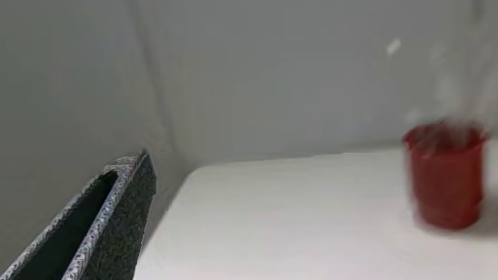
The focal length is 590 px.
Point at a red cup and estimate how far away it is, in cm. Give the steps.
Position in the image: (445, 146)
Edges: (438, 227), (446, 123)
Span in the image = sqrt((446 - 438)^2 + (227 - 123)^2) = 104 px
Physical span ≈ 10.6 cm
Distance = focal length * physical span / span in the image = 590 * 10.6 / 104 = 60.1 cm
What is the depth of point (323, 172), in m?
0.712
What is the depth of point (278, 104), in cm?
76.2
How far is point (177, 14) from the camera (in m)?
0.708
